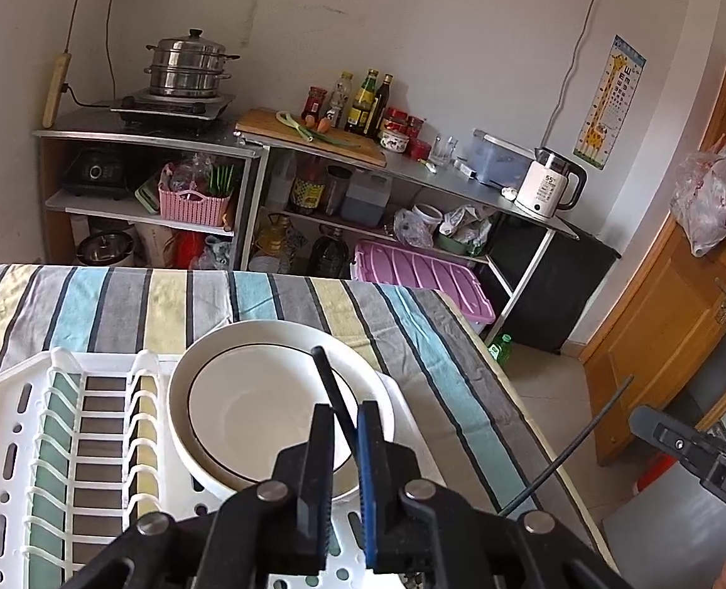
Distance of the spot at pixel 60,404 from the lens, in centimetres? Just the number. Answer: 23.7
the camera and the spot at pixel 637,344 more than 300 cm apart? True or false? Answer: False
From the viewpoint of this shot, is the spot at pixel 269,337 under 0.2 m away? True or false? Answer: False
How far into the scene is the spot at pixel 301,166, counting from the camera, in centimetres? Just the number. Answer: 133.3
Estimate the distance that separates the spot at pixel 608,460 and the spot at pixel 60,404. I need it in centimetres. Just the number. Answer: 183.8
